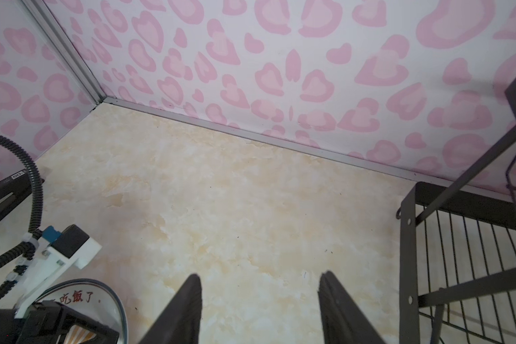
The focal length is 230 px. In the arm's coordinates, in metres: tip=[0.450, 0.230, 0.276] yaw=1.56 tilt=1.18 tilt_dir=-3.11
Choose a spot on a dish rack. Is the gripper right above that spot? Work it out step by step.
Dish rack: at (481, 294)
Spot straight below the gripper: (276, 339)
Error right in the image ≈ 0.158 m
Error up in the image ≈ 0.013 m
Image right, in the arm's axes = (cos(yaw), sin(yaw)) = (cos(1.56), sin(1.56)) = (0.011, 1.000)
Image up, in the arm's axes = (-sin(yaw), cos(yaw)) = (-1.000, 0.011)
Move = error right × image right + error up × image up = 0.158 × (0.011, 1.000) + 0.013 × (-1.000, 0.011) = (-0.011, 0.158) m
Goal = tip + move = (0.450, 0.230) + (-0.011, 0.158) = (0.439, 0.388) m
Distance to move = √((-0.011)² + 0.158²) = 0.158 m
Lined up (within 0.02 m)? 0.158 ≥ 0.02, so no
